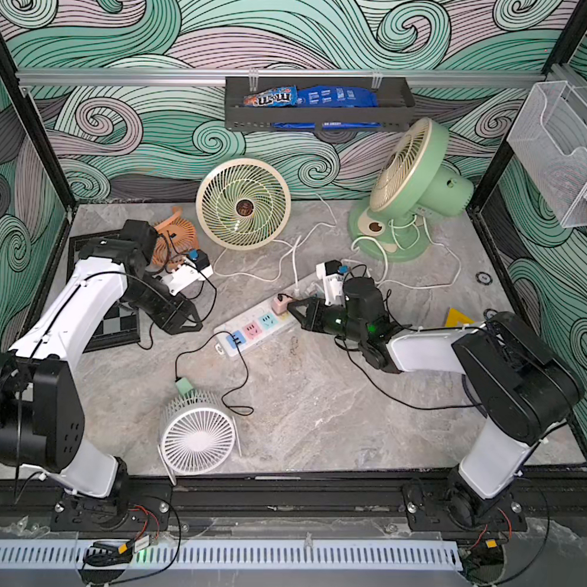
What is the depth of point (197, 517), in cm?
74.4
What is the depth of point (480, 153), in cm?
115.1
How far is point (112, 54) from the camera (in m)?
0.961
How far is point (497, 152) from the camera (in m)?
1.139
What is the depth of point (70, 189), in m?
1.235
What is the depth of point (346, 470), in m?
0.802
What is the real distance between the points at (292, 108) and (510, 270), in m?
0.720
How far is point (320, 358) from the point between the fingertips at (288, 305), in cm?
13.7
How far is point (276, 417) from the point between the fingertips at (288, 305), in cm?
22.5
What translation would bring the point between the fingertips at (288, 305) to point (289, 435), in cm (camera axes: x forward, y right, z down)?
-9.2, -0.6, 23.7
